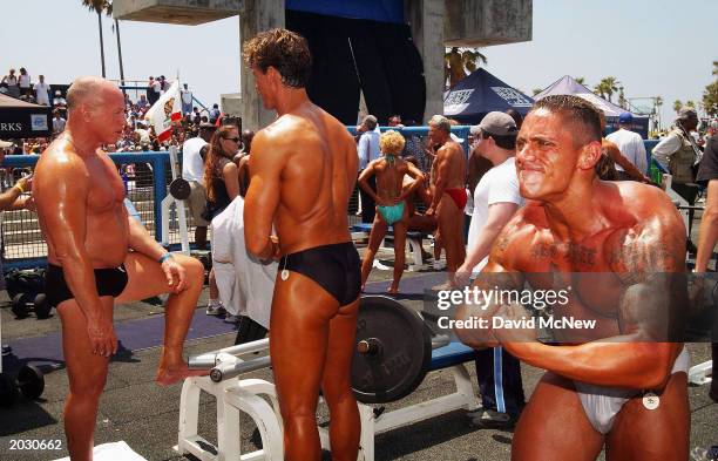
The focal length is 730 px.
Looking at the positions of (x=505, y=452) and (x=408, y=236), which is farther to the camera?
(x=408, y=236)

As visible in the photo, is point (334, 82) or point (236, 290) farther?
point (334, 82)

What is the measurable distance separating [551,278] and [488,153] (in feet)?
6.94

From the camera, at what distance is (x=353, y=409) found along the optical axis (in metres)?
3.33

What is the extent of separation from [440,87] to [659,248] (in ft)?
56.8

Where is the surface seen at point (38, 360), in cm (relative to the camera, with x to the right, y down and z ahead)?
(-267, 108, 606)

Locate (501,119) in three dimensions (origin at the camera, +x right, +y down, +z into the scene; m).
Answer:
(0.88, -0.69, 4.49)

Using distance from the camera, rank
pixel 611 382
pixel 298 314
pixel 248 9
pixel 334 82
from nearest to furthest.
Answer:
pixel 611 382
pixel 298 314
pixel 248 9
pixel 334 82

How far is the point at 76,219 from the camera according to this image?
319cm

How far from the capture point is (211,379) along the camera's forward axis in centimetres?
380

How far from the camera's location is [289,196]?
303 centimetres

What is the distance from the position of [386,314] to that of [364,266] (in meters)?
4.30

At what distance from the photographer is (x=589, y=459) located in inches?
95.7

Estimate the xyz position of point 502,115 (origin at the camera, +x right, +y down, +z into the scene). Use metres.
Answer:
(0.89, -0.71, 4.52)

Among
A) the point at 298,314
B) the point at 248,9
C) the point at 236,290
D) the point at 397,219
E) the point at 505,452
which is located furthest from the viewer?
the point at 248,9

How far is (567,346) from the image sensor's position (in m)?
2.26

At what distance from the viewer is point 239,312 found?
193 inches

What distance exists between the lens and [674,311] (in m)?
2.11

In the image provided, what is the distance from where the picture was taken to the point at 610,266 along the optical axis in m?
2.31

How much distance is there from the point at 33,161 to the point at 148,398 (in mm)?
4930

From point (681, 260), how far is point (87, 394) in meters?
2.59

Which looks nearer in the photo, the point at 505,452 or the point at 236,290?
the point at 505,452

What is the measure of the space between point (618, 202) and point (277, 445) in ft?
6.90
